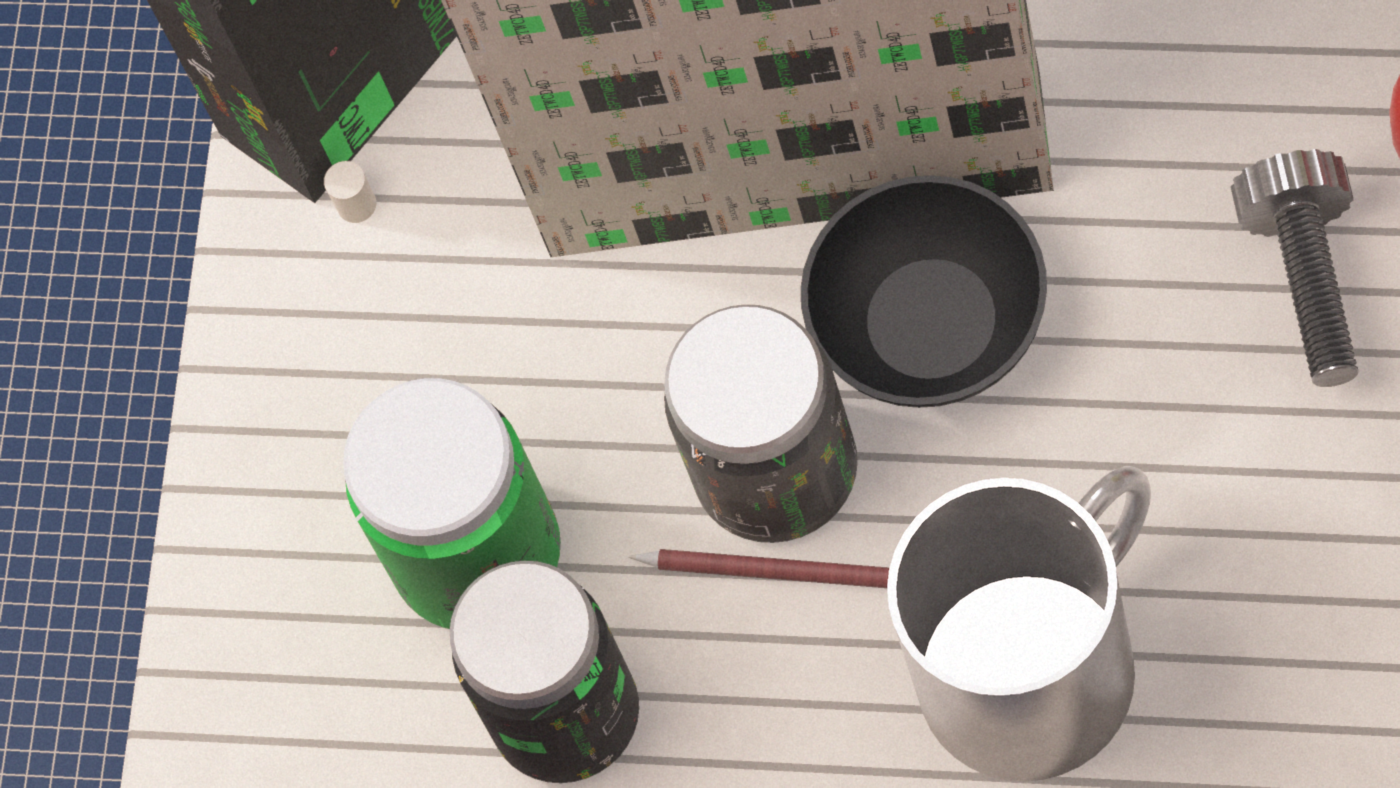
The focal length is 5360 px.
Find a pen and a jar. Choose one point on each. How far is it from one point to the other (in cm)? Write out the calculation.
Pen: at (766, 568), depth: about 218.8 cm
Jar: at (543, 672), depth: about 207.8 cm
Offset in the image plane: about 9.5 cm
Depth offset = 218.8 - 207.8 = 11.0 cm
Distance = sqrt(offset in the image plane^2 + depth offset^2) = sqrt(9.5^2 + 11.0^2) = 14.5 cm
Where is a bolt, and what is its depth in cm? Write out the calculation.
Position in the image: (1298, 221)
Opposite edges: (1282, 153), (1336, 385)
Size in the image = sqrt((1336 - 1282)^2 + (385 - 153)^2) = 238 px
Real size: about 9.8 cm
Distance = focal length * real size / size in the image = 5360 * 9.8 / 238 = 220.7 cm
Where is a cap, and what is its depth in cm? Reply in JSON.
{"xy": [350, 192], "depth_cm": 225.6}
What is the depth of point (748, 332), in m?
2.123
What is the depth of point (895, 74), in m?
2.122
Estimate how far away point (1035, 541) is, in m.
2.133
